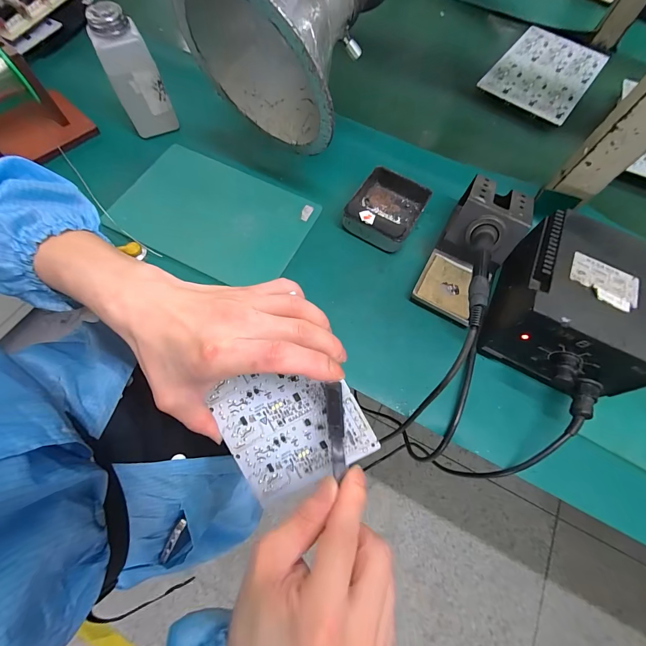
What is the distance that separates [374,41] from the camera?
51.7 cm

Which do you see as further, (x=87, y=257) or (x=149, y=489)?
(x=149, y=489)

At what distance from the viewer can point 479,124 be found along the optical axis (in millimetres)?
461

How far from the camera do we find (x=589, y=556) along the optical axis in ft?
2.932

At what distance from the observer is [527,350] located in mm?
290

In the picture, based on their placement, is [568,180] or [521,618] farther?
[521,618]

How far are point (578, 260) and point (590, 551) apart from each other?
3.620 ft

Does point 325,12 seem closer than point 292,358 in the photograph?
No

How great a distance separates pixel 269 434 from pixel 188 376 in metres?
0.079

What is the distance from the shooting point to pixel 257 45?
33.4 cm

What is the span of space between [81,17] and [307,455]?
2.361ft

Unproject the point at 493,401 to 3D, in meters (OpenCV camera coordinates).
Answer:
(0.170, 0.078, 0.309)

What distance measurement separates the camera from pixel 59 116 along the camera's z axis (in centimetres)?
39.8

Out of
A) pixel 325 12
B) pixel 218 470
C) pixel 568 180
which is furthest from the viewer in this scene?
pixel 218 470

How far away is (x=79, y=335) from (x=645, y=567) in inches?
60.57

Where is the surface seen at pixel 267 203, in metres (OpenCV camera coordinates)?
(-0.069, -0.147, 0.380)

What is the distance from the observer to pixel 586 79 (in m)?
0.471

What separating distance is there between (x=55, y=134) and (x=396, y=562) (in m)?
1.151

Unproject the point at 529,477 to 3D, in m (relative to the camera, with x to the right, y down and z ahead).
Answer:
(0.188, 0.141, 0.282)

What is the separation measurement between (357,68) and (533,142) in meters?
0.287

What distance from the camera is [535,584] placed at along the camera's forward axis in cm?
83.9

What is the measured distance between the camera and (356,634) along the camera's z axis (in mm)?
154

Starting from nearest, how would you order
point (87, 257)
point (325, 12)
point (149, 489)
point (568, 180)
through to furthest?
point (87, 257), point (325, 12), point (568, 180), point (149, 489)
